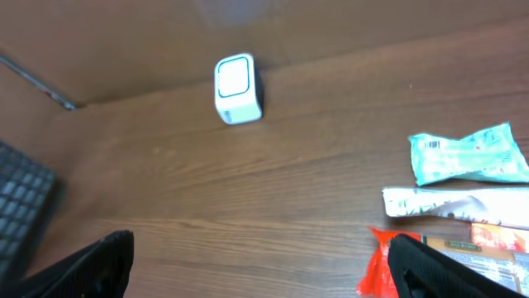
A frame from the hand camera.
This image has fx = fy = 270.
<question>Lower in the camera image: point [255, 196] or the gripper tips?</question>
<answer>The gripper tips.</answer>
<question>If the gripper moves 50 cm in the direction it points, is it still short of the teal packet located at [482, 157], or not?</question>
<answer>No</answer>
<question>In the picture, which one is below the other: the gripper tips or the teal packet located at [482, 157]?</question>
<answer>The gripper tips.</answer>
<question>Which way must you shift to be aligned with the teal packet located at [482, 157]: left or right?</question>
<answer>Right.</answer>
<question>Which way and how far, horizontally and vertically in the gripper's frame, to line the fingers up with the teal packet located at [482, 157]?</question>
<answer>Right 29.5 cm, down 8.9 cm.</answer>
